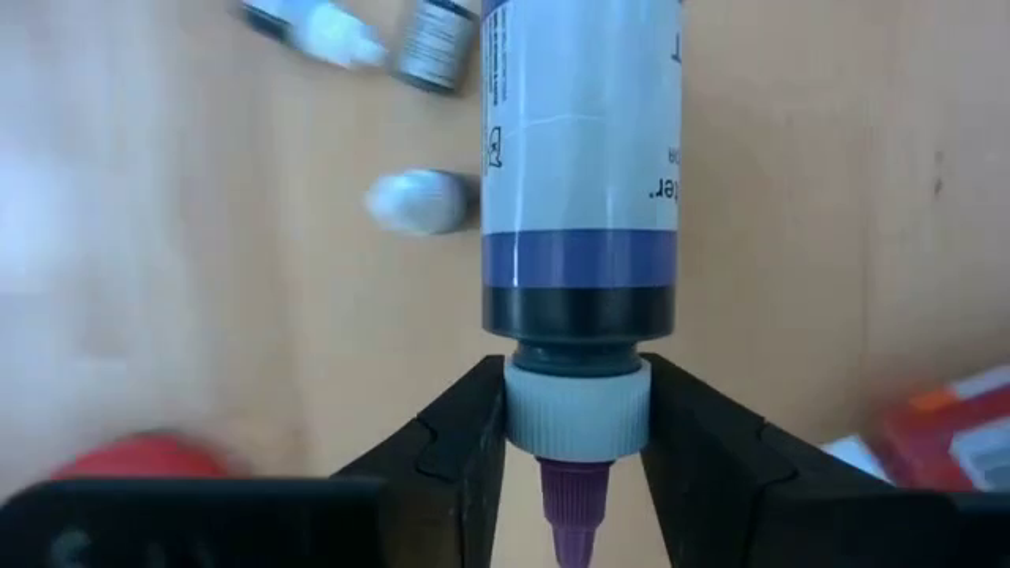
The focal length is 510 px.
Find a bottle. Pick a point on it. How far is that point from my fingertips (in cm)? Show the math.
Where the fingertips would meet: pixel (557, 379), depth ≈ 11.0 cm
Bottle: pixel (444, 22), depth ≈ 14.1 cm
Forward = object depth - fingertip depth = 14.1 - 11.0 = 3.1 cm
Right of the fingertips ≈ -2.8 cm
Down from the fingertips ≈ -9.3 cm
Straight-line distance = √(forward² + right² + down²) = √(3.1² + (-2.8)² + (-9.3)²) = 10.2 cm
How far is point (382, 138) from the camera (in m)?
0.169
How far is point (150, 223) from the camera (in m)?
0.200
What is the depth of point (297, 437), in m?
0.197
